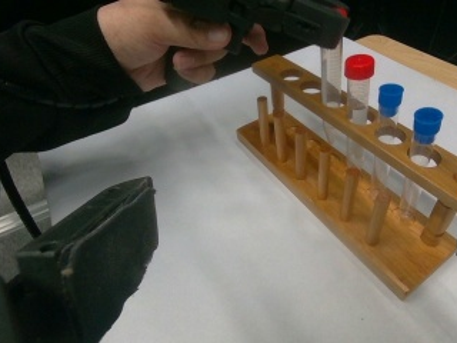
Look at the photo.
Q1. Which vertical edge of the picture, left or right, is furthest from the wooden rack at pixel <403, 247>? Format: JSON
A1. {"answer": "left"}

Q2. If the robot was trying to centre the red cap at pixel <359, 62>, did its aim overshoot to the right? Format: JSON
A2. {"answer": "no"}

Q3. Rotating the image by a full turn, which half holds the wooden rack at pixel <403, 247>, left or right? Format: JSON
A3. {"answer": "right"}

